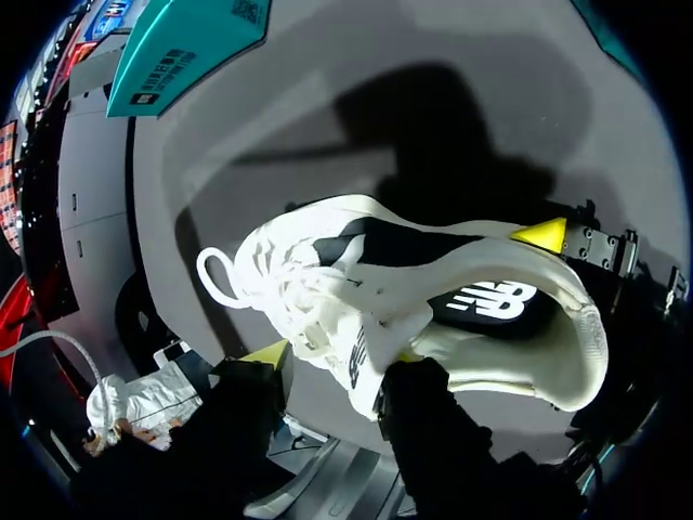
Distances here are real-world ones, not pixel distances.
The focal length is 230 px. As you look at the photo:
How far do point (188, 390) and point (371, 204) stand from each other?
113.5 centimetres

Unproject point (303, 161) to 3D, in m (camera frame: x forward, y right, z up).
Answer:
(0.203, -0.033, 0.092)

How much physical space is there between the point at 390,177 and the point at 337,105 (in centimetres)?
8.2

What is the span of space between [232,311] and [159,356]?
205.4cm

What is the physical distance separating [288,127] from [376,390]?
22.8 cm

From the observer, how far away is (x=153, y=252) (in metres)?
0.48

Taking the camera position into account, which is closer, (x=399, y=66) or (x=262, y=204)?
(x=399, y=66)

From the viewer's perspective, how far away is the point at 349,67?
153mm

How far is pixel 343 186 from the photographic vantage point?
0.19m

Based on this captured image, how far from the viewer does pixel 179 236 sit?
364 mm

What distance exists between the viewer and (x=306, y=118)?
0.19 metres

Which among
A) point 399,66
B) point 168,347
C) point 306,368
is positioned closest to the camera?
point 399,66

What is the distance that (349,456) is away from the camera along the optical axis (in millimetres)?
496

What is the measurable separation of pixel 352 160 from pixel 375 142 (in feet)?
0.08

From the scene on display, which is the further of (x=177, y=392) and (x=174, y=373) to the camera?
(x=174, y=373)

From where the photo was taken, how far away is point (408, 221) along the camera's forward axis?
0.18m

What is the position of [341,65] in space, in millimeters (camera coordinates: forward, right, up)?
(154, 3, 177)

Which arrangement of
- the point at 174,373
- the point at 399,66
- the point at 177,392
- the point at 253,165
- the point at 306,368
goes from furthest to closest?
1. the point at 174,373
2. the point at 177,392
3. the point at 306,368
4. the point at 253,165
5. the point at 399,66

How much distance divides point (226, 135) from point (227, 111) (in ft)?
0.12

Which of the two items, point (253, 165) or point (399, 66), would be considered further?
point (253, 165)

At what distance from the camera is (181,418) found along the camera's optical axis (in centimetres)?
64.9

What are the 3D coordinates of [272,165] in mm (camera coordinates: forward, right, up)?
(220, -70, 99)

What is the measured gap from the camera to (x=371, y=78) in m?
0.15
